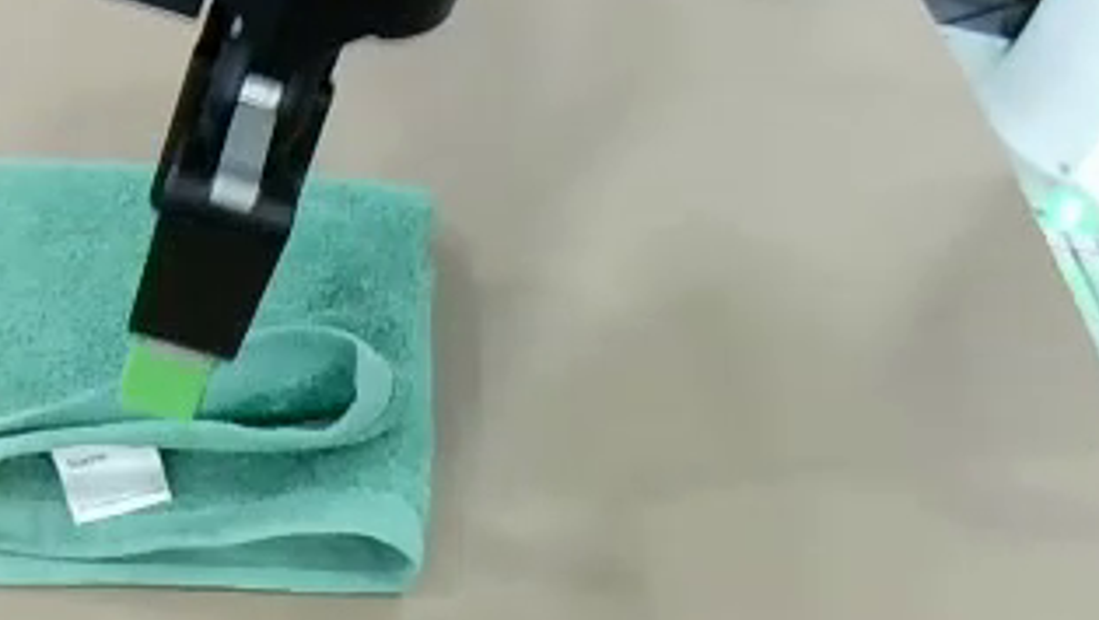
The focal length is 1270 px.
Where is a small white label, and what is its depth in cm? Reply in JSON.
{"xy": [103, 478], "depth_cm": 40.0}
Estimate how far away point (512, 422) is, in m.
0.439
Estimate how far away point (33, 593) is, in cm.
37.7
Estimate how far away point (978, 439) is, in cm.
46.1
